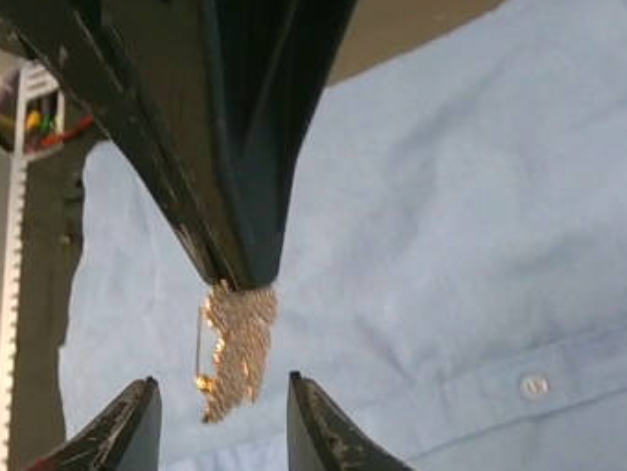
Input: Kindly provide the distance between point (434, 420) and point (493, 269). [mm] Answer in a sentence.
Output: A string stretched from point (434, 420) to point (493, 269) would measure 80 mm.
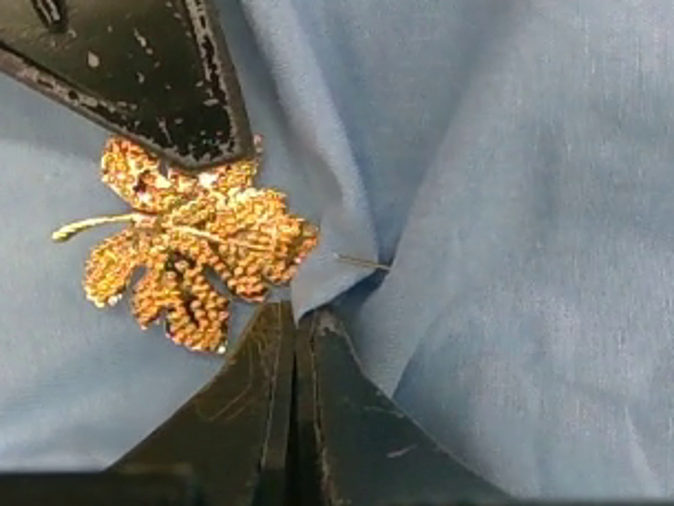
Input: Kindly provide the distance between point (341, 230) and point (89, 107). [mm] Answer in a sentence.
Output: A string stretched from point (341, 230) to point (89, 107) would measure 45 mm.
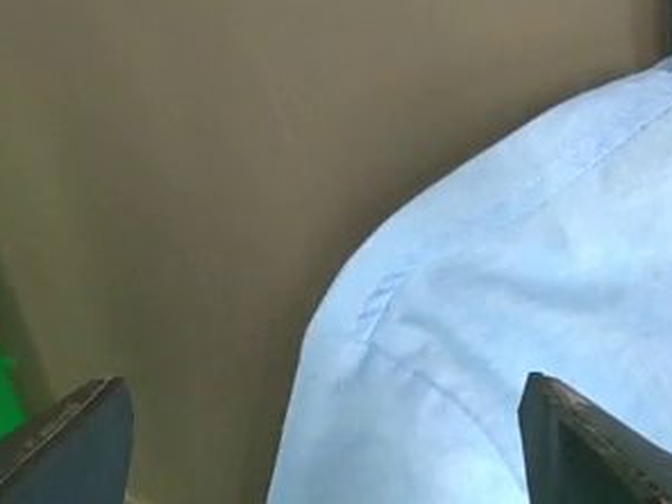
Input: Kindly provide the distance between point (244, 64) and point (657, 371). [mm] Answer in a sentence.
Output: A string stretched from point (244, 64) to point (657, 371) would measure 147 mm.
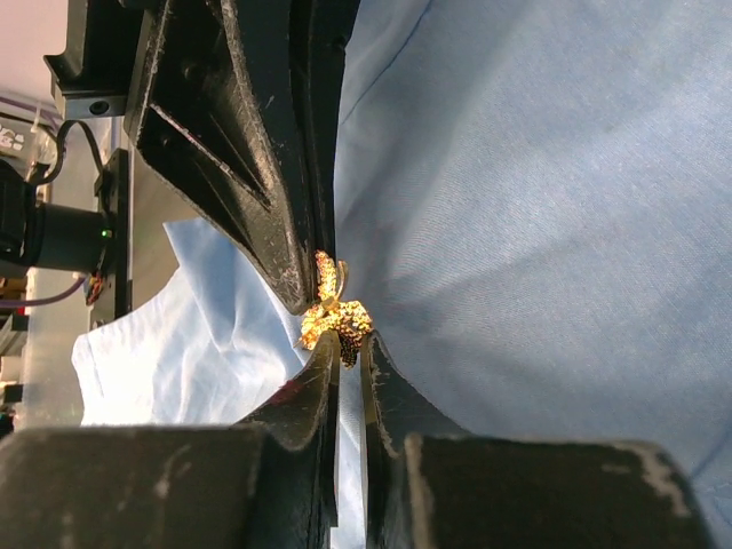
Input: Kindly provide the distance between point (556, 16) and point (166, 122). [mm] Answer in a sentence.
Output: A string stretched from point (556, 16) to point (166, 122) would measure 125 mm.
